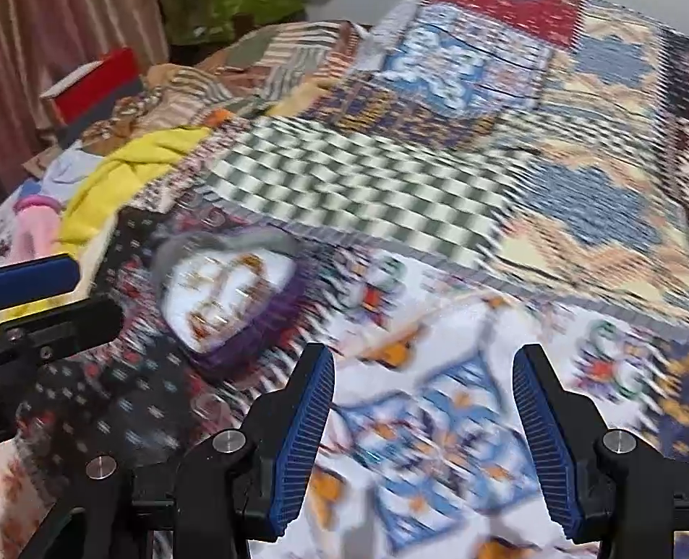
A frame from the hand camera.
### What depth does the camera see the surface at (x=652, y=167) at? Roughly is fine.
About 40 cm

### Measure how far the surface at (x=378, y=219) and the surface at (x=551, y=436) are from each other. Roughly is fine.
About 22 cm

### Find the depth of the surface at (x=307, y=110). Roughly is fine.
About 58 cm

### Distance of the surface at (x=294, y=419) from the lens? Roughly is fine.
About 9 cm

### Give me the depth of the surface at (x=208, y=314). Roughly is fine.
About 26 cm

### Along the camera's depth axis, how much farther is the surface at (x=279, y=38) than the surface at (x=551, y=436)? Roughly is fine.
About 95 cm

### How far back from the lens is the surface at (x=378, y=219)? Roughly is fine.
About 29 cm

